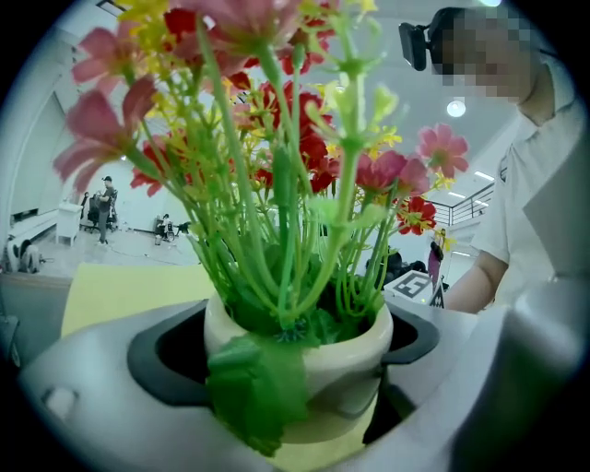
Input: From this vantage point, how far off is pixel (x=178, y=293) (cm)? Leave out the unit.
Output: 41.3
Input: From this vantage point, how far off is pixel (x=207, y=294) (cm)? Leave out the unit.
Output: 49.1
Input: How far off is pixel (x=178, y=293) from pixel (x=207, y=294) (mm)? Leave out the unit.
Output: 118
